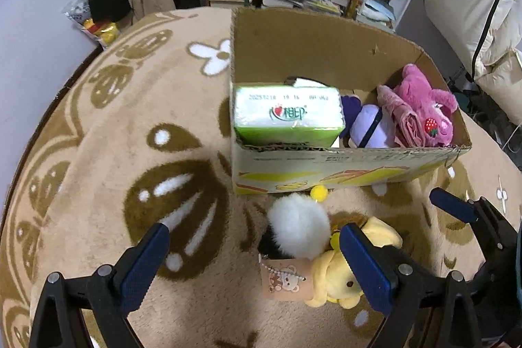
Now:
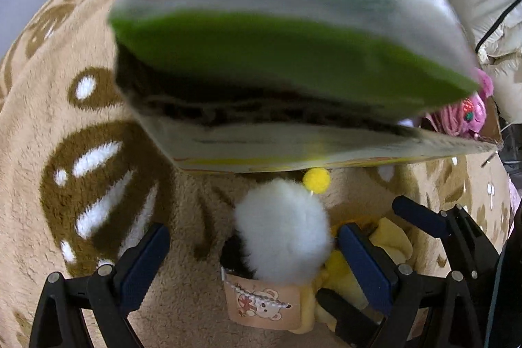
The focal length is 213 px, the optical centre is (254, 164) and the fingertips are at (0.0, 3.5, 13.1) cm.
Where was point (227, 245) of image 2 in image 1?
[262, 239]
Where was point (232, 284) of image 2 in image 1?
[266, 265]
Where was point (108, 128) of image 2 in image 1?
[183, 164]
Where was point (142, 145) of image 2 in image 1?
[207, 175]
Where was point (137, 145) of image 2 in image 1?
[203, 175]
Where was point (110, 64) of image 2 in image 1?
[179, 123]
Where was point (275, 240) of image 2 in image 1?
[292, 227]
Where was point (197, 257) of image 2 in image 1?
[242, 249]
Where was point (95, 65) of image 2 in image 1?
[167, 122]
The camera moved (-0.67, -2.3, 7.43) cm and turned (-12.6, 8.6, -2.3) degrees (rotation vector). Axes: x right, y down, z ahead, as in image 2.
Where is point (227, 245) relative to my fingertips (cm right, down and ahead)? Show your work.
Same point in image 1: (262, 239)
Lens distortion: small
Corrected for the turn = (262, 239) rotated by (12.6, -8.6, 2.3) degrees = (228, 189)
Shift in y = 189 − 245 = -56 px
Pixels from centre = 189 − 164 = 25 px
Depth = (focal length × move down − pixels from centre × move ahead) ÷ shift = (213 × (-2.3) − 25 × 7.43) ÷ (-56) = (-489.9 − 185.75) ÷ (-56) = -675.65 ÷ (-56) = 12.1 cm
Right of the camera ≈ -1.6 cm
Down from the camera ≈ 4.9 cm
Offset = (right, down, depth) − fingertips = (-1.6, 4.9, 12.1) − (0.0, 3.5, 13.1) = (-1.6, 1.4, -1.0) cm
Would closing now pinch that exact spot? maybe
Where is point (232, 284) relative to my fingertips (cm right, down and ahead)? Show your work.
Same point in image 1: (266, 265)
Lens distortion: noticeable, but triangulation still works here
Corrected for the turn = (266, 265) rotated by (12.6, -8.6, 2.3) degrees = (231, 212)
Shift in y = 212 − 284 = -72 px
Pixels from centre = 212 − 164 = 48 px
Depth = (focal length × move down − pixels from centre × move ahead) ÷ shift = (213 × (-2.3) − 48 × 7.43) ÷ (-72) = (-489.9 − 356.64) ÷ (-72) = -846.54 ÷ (-72) = 11.8 cm
Right of the camera ≈ -1.4 cm
Down from the camera ≈ 7.5 cm
Offset = (right, down, depth) − fingertips = (-1.4, 7.5, 11.8) − (0.0, 3.5, 13.1) = (-1.4, 4.0, -1.3) cm
Would closing now pinch that exact spot? no
